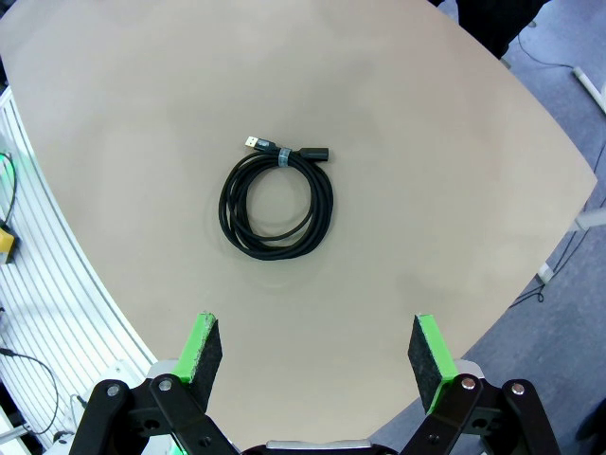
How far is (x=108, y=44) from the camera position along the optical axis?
434 mm

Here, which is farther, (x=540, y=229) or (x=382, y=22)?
(x=382, y=22)

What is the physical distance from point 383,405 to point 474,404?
31.8 centimetres

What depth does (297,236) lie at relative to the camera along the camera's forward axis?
15.05 inches

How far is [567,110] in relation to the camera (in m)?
1.22

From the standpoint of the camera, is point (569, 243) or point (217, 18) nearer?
point (217, 18)

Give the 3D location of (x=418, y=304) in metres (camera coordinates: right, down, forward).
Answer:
(0.126, 0.076, 0.365)

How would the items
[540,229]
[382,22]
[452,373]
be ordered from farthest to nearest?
[382,22], [540,229], [452,373]

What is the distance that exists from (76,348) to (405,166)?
661 mm

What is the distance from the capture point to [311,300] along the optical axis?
14.77 inches

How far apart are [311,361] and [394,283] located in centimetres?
12.6

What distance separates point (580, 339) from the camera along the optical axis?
1.13 meters

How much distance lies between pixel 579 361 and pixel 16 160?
2.15m

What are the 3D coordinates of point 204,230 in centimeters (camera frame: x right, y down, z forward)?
(-11.7, -0.6, 39.1)

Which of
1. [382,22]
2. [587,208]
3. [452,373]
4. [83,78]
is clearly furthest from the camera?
[587,208]

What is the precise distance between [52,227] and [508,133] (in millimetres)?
810

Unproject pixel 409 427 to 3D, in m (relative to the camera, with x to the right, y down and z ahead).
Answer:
(0.422, 0.773, 1.195)

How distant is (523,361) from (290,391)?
1.27m

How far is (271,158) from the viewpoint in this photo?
1.232ft

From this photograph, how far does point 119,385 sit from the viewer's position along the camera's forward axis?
0.286 ft

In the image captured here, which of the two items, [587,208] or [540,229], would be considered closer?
[540,229]

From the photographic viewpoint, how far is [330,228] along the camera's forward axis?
0.38 meters

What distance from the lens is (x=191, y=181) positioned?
1.305ft
